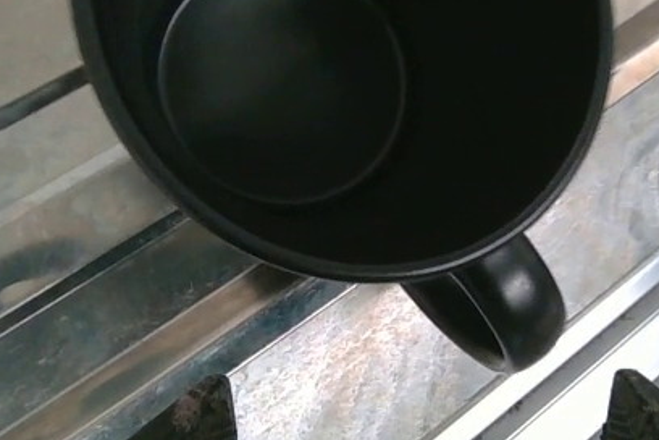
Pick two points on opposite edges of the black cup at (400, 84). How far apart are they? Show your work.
Real size ≈ 7.7 cm
Endpoints: (92, 84), (606, 84)
Size in the image = 606 - 92 = 514 px
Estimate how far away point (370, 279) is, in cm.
9.2
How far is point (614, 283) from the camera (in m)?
0.224
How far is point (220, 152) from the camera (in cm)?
16.5
